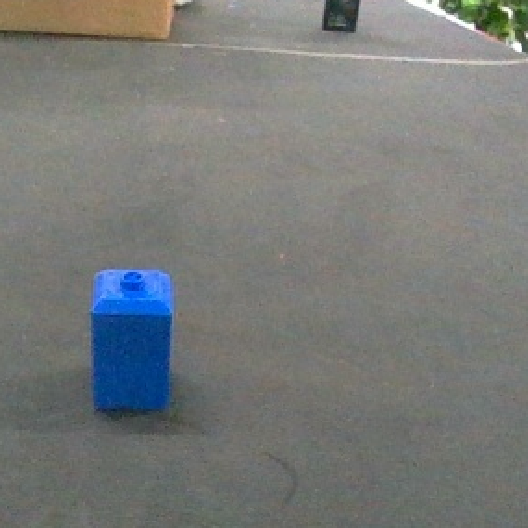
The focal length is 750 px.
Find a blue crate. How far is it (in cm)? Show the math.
Position in the image: (132, 308)
Opposite edges: (132, 271), (132, 410)
Size in the image = 410 - 271 = 139 px
Real size ≈ 8.4 cm
Depth = focal length · real size / size in the image = 750 · 8.4 / 139 = 45.3 cm
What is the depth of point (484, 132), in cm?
102.4
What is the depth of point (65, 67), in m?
1.24
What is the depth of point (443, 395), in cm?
48.5
